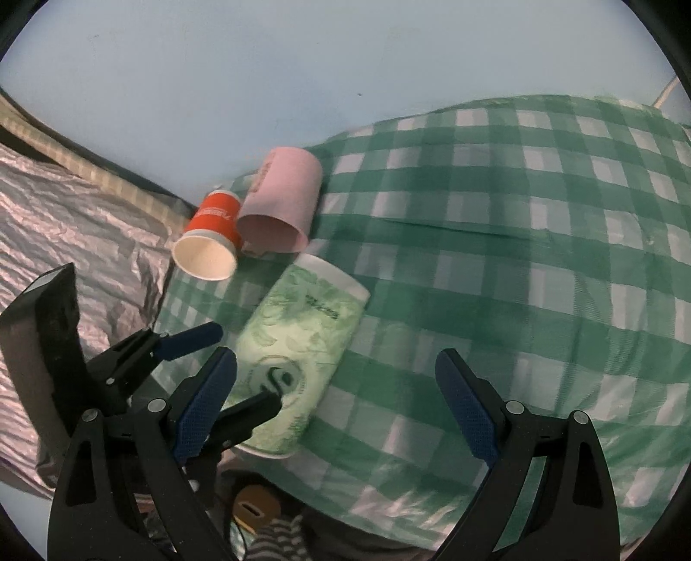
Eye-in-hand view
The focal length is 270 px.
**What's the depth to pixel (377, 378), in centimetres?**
approximately 18.0 cm

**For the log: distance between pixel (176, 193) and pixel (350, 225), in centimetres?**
approximately 55.6 cm

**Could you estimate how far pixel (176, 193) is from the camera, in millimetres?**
approximately 570 mm

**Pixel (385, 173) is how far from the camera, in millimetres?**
approximately 247 mm

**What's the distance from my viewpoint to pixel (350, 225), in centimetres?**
approximately 24.7 cm

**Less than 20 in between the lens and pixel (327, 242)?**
yes

